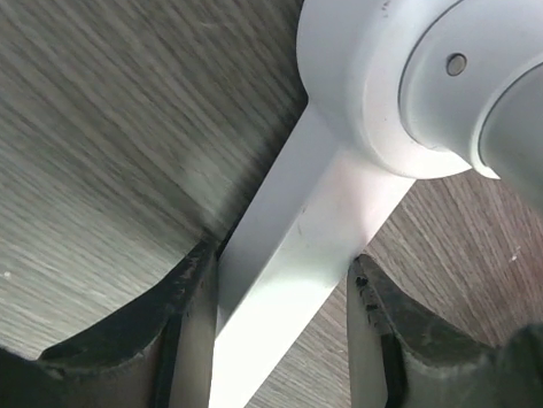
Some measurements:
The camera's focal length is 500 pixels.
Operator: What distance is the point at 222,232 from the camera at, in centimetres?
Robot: ~14.7 cm
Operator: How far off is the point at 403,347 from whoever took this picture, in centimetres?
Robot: ~7.2 cm
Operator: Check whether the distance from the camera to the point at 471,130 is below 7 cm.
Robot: No
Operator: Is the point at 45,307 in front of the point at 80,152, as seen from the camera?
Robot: No
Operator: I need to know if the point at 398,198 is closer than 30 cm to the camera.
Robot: Yes
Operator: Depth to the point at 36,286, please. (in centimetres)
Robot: ~14.0 cm
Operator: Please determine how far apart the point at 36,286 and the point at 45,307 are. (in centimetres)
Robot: ~0.9 cm
